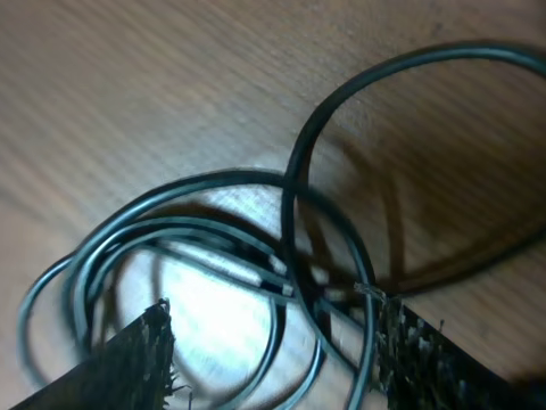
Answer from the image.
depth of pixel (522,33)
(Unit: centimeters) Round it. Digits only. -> 11
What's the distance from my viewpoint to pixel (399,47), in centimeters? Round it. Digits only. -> 12
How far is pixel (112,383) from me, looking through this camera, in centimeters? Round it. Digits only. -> 7
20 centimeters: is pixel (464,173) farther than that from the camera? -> no
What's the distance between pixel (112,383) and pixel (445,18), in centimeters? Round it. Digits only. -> 13
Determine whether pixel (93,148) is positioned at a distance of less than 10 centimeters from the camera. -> no
